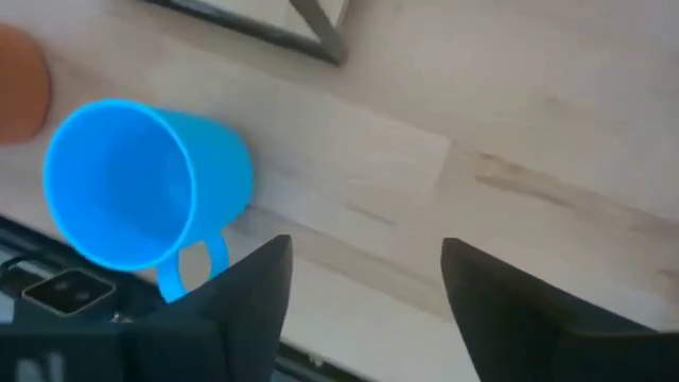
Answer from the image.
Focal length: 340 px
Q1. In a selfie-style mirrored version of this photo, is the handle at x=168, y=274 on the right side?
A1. yes

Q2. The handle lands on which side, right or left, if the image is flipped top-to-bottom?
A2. left

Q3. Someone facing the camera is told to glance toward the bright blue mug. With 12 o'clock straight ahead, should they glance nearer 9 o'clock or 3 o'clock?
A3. 3 o'clock

